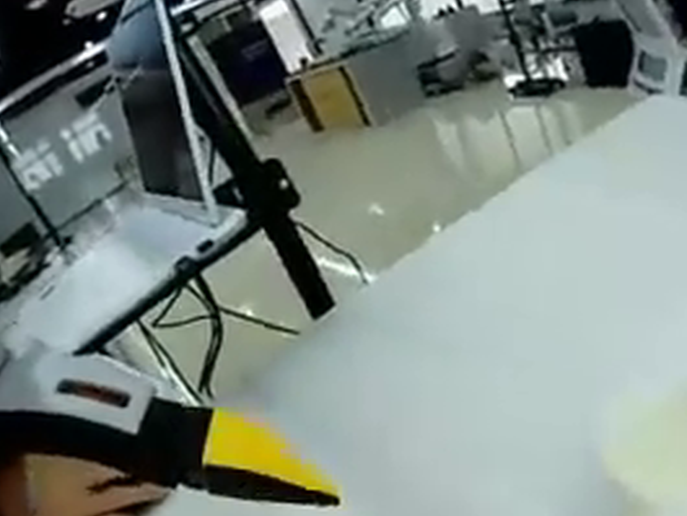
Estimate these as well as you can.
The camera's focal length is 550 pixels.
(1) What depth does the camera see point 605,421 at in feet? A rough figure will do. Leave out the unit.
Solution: 1
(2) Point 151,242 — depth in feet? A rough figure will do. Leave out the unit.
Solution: 2
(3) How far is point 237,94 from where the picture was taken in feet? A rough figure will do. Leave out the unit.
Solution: 19
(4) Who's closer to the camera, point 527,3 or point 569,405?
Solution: point 569,405
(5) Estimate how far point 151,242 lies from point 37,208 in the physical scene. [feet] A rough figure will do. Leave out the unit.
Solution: 17
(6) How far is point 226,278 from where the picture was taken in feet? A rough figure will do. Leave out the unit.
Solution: 9
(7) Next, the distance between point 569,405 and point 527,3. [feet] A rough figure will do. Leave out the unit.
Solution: 17
